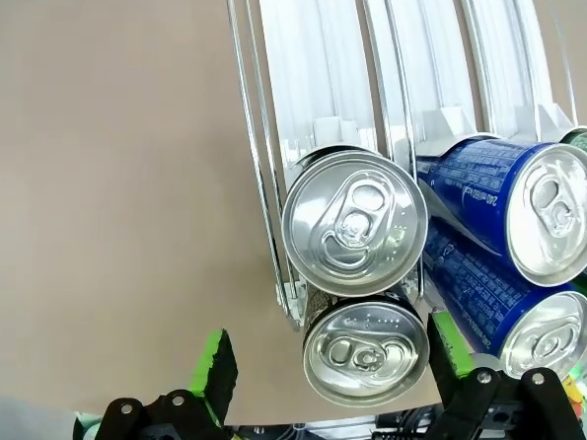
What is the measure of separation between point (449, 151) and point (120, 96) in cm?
22.9

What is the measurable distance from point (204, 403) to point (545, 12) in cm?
34.4

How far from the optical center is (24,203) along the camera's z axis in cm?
26.2

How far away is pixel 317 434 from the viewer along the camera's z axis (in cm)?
47.4

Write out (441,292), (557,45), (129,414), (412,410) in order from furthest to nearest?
(412,410)
(557,45)
(441,292)
(129,414)

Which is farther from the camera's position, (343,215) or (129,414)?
(343,215)

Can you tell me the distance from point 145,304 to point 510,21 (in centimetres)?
36.7

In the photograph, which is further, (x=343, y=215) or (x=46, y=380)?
(x=46, y=380)

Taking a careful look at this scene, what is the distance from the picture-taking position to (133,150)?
0.812 feet

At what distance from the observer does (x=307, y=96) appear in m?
0.226

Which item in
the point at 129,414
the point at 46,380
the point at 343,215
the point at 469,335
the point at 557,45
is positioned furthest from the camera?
the point at 46,380

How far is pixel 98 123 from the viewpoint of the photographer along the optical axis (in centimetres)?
24.4

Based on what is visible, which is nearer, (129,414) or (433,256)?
(129,414)

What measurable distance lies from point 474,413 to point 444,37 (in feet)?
0.762

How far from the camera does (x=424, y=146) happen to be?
0.719 ft

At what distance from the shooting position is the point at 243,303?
0.882 ft

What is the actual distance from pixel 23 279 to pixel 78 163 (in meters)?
0.143

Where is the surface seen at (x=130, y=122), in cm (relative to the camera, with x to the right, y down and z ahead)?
(-12.2, -7.3, 24.3)

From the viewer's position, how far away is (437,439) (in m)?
0.070

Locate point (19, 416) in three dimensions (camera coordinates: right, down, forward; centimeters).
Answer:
(-163.7, 114.9, 142.6)

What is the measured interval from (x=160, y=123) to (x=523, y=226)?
0.234m

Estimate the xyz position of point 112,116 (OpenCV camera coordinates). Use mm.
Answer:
(-138, -79, 243)

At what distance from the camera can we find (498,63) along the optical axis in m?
0.213
